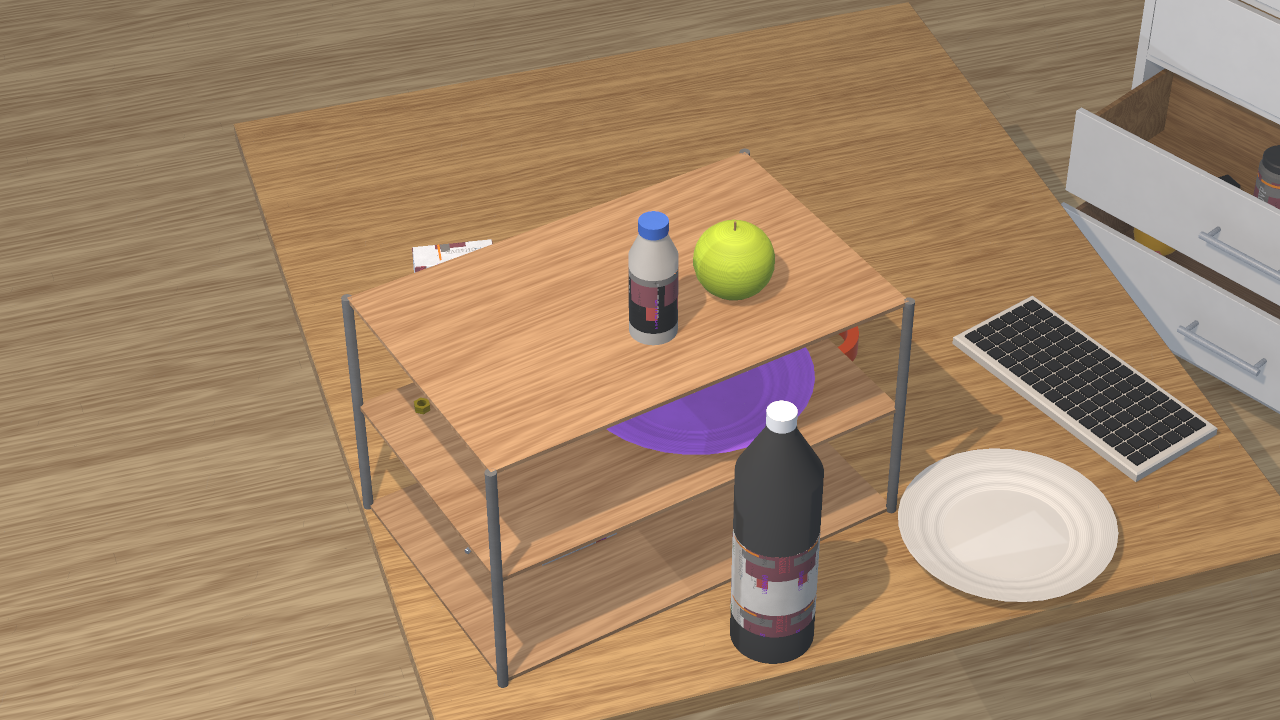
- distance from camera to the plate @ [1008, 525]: 2.67 metres
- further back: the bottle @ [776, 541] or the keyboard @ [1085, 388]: The keyboard
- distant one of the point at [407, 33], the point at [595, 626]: The point at [407, 33]
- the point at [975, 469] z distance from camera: 2.73 metres
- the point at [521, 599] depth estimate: 2.59 metres
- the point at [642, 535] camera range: 2.66 metres
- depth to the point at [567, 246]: 2.58 metres
